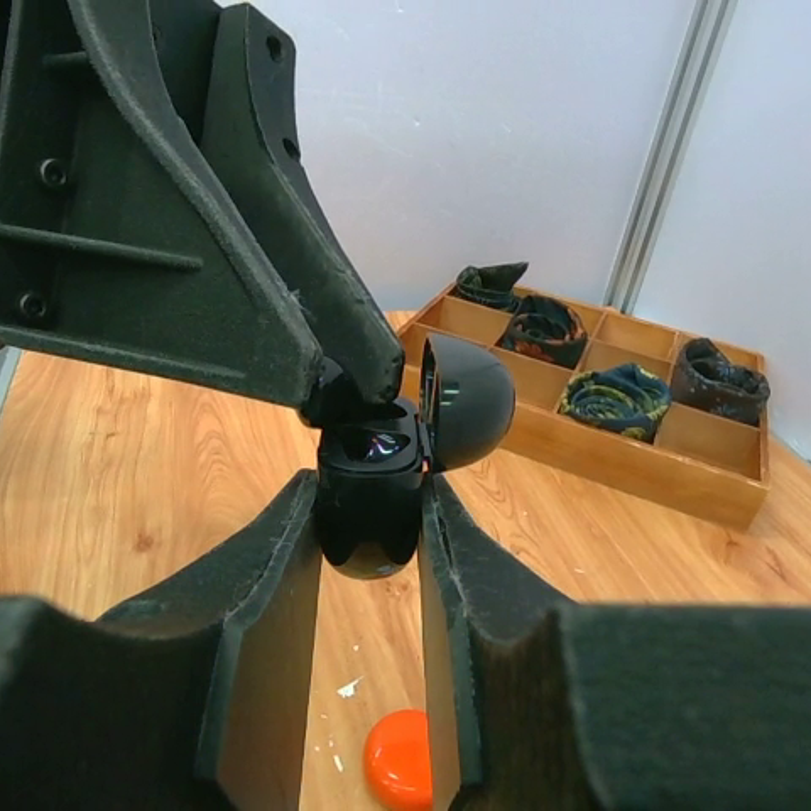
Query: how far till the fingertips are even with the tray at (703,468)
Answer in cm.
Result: Roughly 21.1 centimeters
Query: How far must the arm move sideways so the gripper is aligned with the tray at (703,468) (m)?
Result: Right by 0.244 meters
